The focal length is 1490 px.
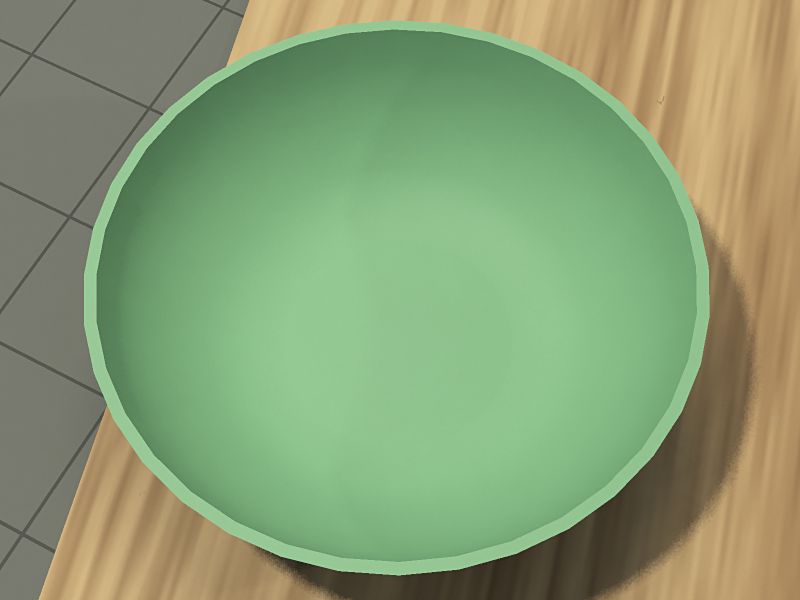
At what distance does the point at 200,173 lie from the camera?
39.1cm

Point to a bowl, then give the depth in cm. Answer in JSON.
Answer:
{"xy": [396, 297], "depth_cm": 39.7}

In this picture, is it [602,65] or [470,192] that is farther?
[602,65]

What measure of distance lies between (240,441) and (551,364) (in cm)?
8.3

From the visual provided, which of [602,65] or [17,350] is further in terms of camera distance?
[602,65]

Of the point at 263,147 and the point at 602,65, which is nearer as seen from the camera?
the point at 263,147

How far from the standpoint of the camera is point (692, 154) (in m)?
0.42

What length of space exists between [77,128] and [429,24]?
0.361ft

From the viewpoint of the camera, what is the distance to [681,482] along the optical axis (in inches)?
14.84

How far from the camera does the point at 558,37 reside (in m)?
0.44

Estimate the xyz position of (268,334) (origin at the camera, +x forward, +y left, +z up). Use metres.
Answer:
(0.392, 0.035, -0.009)

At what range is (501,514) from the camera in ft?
1.16

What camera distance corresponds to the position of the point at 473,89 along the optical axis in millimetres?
399

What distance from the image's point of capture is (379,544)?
34.7cm

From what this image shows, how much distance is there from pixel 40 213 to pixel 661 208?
17.1cm

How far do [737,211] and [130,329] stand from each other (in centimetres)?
16.9

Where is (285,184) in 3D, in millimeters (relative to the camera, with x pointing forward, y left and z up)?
(403, 31, 31)

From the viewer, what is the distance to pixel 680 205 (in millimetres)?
365
